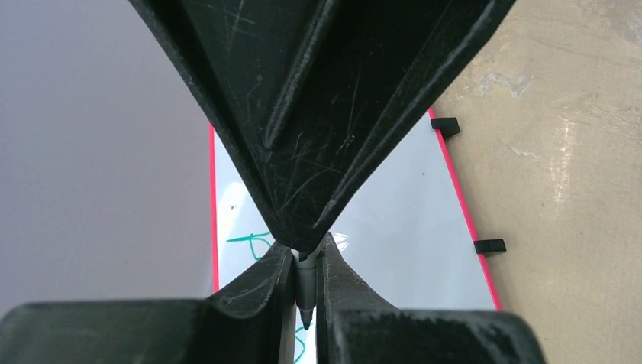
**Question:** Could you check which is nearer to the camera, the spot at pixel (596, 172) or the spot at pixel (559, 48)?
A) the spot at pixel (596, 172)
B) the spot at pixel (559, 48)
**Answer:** A) the spot at pixel (596, 172)

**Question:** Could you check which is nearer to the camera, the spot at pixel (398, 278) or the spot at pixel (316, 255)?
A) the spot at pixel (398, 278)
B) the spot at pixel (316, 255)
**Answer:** B) the spot at pixel (316, 255)

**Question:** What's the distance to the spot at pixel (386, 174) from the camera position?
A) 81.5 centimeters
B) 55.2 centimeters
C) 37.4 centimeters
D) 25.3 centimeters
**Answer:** C) 37.4 centimeters

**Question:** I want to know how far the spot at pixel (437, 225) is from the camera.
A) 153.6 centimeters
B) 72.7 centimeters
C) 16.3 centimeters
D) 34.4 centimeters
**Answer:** D) 34.4 centimeters

